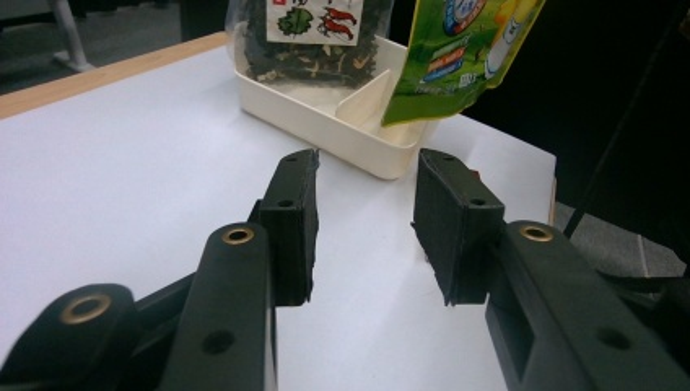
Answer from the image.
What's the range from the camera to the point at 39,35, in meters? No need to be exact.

1.75 meters

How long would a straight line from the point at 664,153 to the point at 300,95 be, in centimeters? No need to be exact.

123 centimeters

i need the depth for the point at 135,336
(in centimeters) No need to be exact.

6 centimeters

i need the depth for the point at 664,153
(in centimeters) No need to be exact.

108 centimeters

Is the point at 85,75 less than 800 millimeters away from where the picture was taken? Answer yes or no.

Yes

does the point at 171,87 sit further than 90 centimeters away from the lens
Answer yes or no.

No

